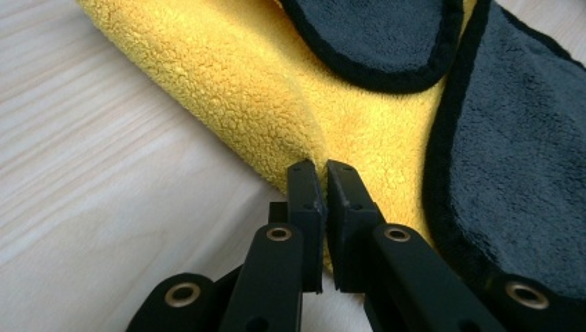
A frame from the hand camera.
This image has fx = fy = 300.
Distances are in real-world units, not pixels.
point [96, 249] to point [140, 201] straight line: 2.0 centimeters
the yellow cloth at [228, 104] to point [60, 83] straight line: 7.9 centimeters
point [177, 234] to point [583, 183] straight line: 17.5 centimeters
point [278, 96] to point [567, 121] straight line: 14.6 centimeters
